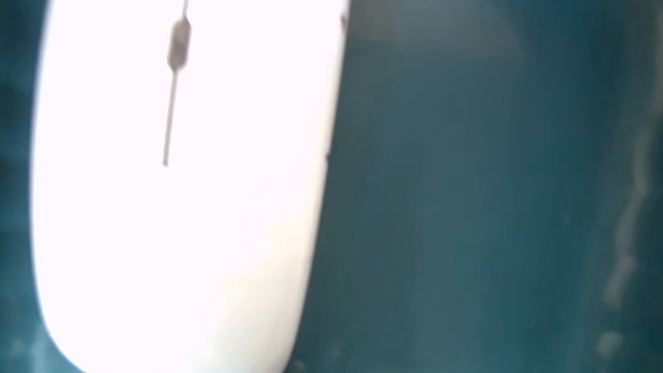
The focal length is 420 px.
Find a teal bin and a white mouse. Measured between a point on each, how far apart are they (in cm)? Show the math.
Teal bin: pixel (588, 336), depth ≈ 9.4 cm
White mouse: pixel (176, 184), depth ≈ 7.6 cm
Difference across the image ≈ 9.4 cm
Depth difference = 9.4 − 7.6 = 1.8 cm
Straight-line distance = √(difference across the image² + depth difference²) = √(9.4² + 1.8²) = 9.6 cm
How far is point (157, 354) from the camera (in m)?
0.082
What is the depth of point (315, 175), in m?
0.079
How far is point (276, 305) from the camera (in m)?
0.082
